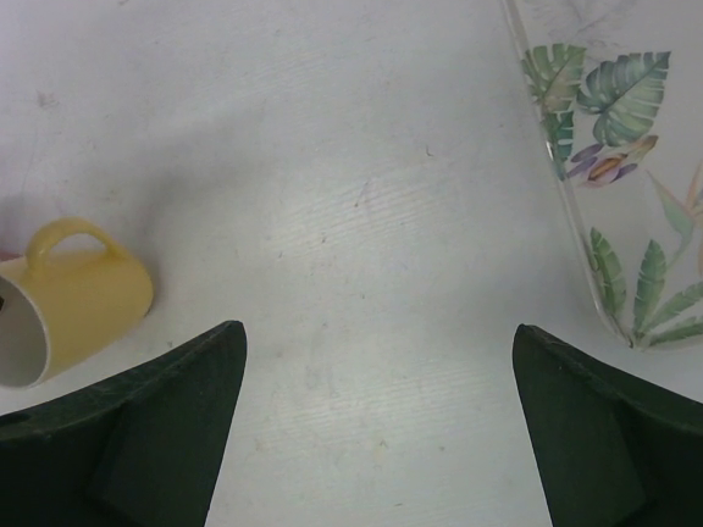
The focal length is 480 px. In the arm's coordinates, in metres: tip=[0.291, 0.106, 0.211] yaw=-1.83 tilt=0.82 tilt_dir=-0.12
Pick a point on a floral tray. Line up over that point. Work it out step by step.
Floral tray: pixel (654, 76)
Spot straight below the gripper: (425, 281)
Gap right in the picture ≈ 0.152 m
Gap up in the picture ≈ 0.140 m
Picture right, in the arm's axes = (cos(yaw), sin(yaw)) = (cos(-1.83), sin(-1.83)) = (-0.256, -0.967)
Picture up, in the arm's axes = (-sin(yaw), cos(yaw)) = (0.967, -0.256)
Move = gap right × picture right + gap up × picture up = 0.152 × (-0.256, -0.967) + 0.140 × (0.967, -0.256) = (0.096, -0.183) m
Target = tip + move = (0.291, 0.106) + (0.096, -0.183) = (0.387, -0.077) m
Length of the move = √(0.096² + (-0.183)²) = 0.207 m
Lined up to begin with (within 0.02 m)? 0.207 ≥ 0.02, so no
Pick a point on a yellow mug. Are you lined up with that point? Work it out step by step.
Yellow mug: pixel (68, 301)
Spot straight below the gripper: (425, 281)
Gap right in the picture ≈ -0.213 m
Gap up in the picture ≈ -0.008 m
Picture right, in the arm's axes = (cos(yaw), sin(yaw)) = (cos(-1.83), sin(-1.83)) = (-0.256, -0.967)
Picture up, in the arm's axes = (-sin(yaw), cos(yaw)) = (0.967, -0.256)
Move = gap right × picture right + gap up × picture up = -0.213 × (-0.256, -0.967) + (-0.008) × (0.967, -0.256) = (0.047, 0.208) m
Target = tip + move = (0.291, 0.106) + (0.047, 0.208) = (0.338, 0.314) m
Length of the move = √(0.047² + 0.208²) = 0.213 m
Lined up (within 0.02 m)? 0.213 ≥ 0.02, so no
